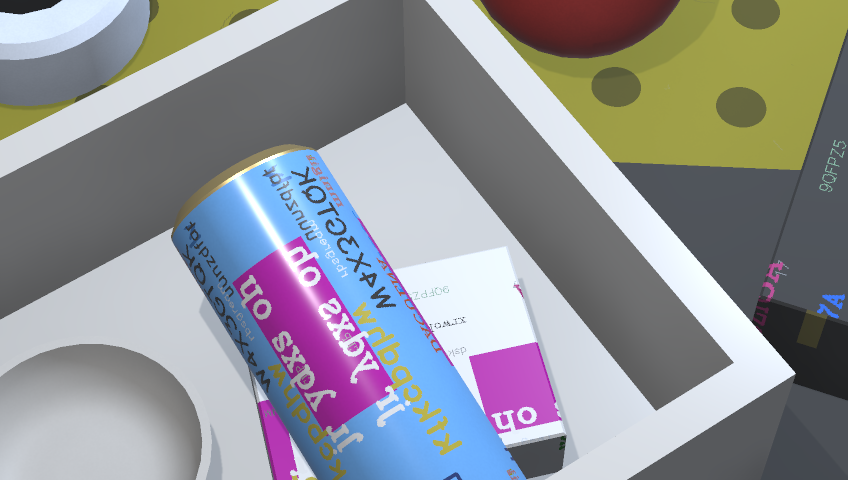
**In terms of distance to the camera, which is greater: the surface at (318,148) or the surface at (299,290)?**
surface at (318,148)

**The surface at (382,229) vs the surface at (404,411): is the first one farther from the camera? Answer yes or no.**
Yes

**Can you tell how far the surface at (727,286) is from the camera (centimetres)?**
64.6

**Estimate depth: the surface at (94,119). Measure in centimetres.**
59.3

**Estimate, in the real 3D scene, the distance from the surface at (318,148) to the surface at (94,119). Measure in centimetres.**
10.4

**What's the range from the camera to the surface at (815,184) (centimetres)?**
61.3

